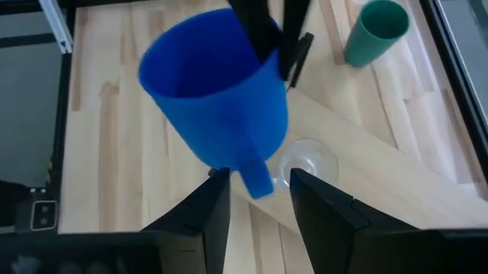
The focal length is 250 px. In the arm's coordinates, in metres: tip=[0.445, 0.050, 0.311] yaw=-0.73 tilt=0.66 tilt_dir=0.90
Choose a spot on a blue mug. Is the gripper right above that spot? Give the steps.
Blue mug: pixel (216, 111)
Where the gripper would land: (265, 183)
Offset right in the image ≈ -0.024 m
Offset up in the image ≈ 0.033 m
Image right, in the arm's axes = (cos(yaw), sin(yaw)) = (cos(-0.73), sin(-0.73)) = (0.745, -0.667)
Image up, in the arm's axes = (-sin(yaw), cos(yaw)) = (0.667, 0.745)
Move = offset right × image right + offset up × image up = -0.024 × (0.745, -0.667) + 0.033 × (0.667, 0.745) = (0.004, 0.041) m
Target = tip + move = (0.445, 0.050) + (0.004, 0.041) = (0.449, 0.091) m
Distance to move = √(0.004² + 0.041²) = 0.041 m
Lined up (within 0.02 m)? 0.041 ≥ 0.02, so no
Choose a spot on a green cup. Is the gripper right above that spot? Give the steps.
Green cup: pixel (382, 23)
Where the gripper would land: (265, 183)
Offset right in the image ≈ 0.215 m
Offset up in the image ≈ 0.294 m
Image right, in the arm's axes = (cos(yaw), sin(yaw)) = (cos(-0.73), sin(-0.73)) = (0.745, -0.667)
Image up, in the arm's axes = (-sin(yaw), cos(yaw)) = (0.667, 0.745)
Move = offset right × image right + offset up × image up = 0.215 × (0.745, -0.667) + 0.294 × (0.667, 0.745) = (0.356, 0.076) m
Target = tip + move = (0.445, 0.050) + (0.356, 0.076) = (0.801, 0.126) m
Distance to move = √(0.356² + 0.076²) = 0.364 m
Lined up (within 0.02 m)? 0.364 ≥ 0.02, so no
